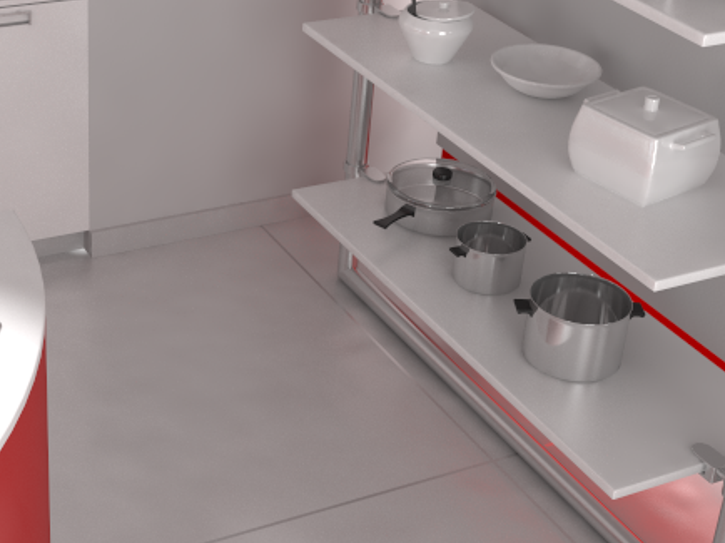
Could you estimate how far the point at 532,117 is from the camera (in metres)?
3.55

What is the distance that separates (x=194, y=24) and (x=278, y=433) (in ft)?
4.30

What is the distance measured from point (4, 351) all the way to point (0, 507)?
0.97 feet

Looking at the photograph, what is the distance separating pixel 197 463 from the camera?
379 cm

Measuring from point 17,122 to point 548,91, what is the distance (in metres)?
1.63

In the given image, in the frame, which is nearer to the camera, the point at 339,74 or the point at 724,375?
the point at 724,375

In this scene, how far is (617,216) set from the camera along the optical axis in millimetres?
3142

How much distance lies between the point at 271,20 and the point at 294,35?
10 centimetres

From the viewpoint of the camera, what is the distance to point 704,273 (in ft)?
9.76

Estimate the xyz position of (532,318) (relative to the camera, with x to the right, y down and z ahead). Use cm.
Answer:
(40, 11, 352)

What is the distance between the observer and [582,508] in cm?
371

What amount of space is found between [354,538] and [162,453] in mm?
566

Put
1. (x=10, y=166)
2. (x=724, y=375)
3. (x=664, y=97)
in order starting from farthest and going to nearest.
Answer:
(x=10, y=166) > (x=724, y=375) > (x=664, y=97)

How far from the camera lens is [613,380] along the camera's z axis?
353 cm

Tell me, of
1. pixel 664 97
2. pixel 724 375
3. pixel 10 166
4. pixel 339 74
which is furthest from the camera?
pixel 339 74

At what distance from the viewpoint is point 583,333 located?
344 cm

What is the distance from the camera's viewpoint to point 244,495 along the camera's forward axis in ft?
12.1

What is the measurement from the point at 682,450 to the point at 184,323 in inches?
63.7

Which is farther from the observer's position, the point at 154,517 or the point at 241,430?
the point at 241,430

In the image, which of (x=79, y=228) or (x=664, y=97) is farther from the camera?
(x=79, y=228)

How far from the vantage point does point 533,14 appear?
4058mm

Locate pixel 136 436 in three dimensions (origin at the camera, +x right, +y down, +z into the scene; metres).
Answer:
(-0.59, 0.43, 3.86)

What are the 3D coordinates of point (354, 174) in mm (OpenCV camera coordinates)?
(-23, -290, 4420)
